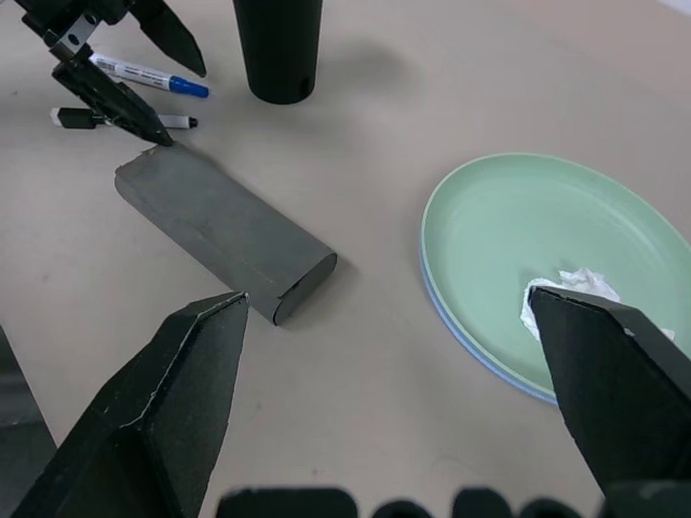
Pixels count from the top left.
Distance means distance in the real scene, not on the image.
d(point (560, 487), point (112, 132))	14.1 cm
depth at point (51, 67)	13.4 cm
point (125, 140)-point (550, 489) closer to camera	point (550, 489)
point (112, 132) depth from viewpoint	12.1 cm
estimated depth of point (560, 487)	8.1 cm
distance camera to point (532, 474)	8.2 cm
